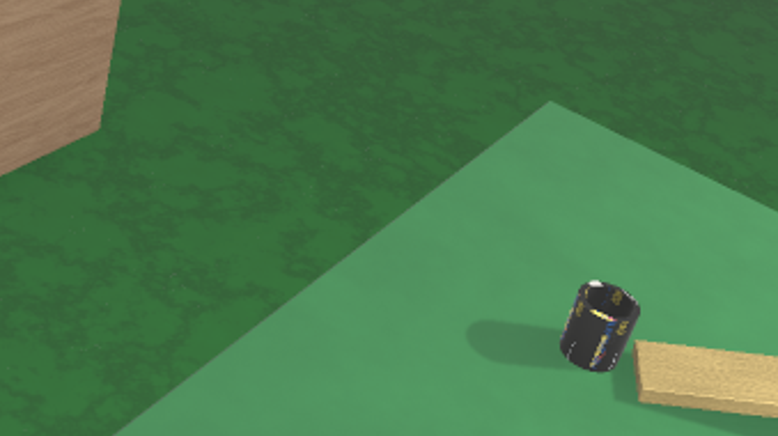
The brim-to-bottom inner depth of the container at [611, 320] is 0.036m.
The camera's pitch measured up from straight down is 58°.
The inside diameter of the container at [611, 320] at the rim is 0.033m.
